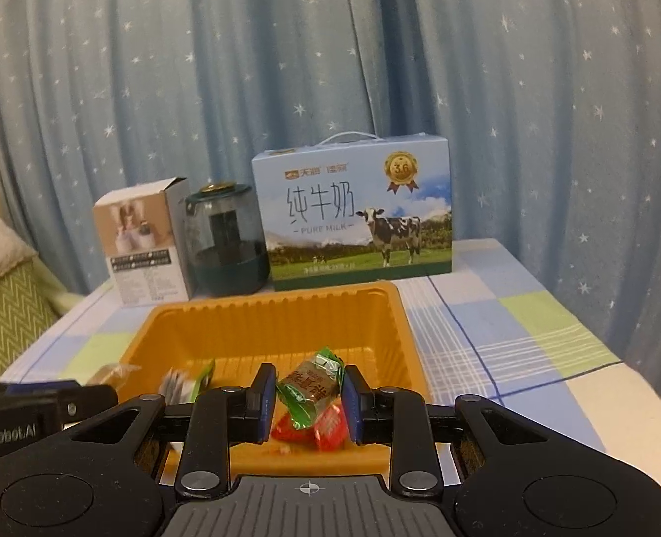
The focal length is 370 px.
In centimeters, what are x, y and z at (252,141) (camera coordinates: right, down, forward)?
(-17.3, -28.8, 79.2)

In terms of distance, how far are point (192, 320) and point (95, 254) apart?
988mm

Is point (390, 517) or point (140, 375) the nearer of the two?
point (390, 517)

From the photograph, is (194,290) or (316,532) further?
(194,290)

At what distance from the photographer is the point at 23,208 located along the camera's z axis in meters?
1.103

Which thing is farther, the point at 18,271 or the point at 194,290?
the point at 18,271

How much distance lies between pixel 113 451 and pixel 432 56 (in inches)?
27.71

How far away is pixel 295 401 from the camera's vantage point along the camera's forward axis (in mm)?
130

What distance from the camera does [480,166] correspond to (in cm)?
67.4

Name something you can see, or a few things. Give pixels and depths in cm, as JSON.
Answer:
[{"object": "tray", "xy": [270, 324], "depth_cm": 39.5}, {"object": "green-and-brown wrapped candy", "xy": [311, 383], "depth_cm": 13.5}, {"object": "red candy", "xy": [329, 430], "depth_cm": 27.1}]

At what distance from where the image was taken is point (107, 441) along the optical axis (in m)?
0.068

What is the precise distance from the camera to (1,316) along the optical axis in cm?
82.5

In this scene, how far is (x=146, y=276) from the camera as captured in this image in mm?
550

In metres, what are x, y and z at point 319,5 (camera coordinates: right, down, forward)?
(-0.013, -0.479, 0.553)

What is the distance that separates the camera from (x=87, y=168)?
1006 millimetres

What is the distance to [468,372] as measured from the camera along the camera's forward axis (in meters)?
0.352

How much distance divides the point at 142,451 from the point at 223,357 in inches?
14.10

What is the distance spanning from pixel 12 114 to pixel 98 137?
1.918 feet
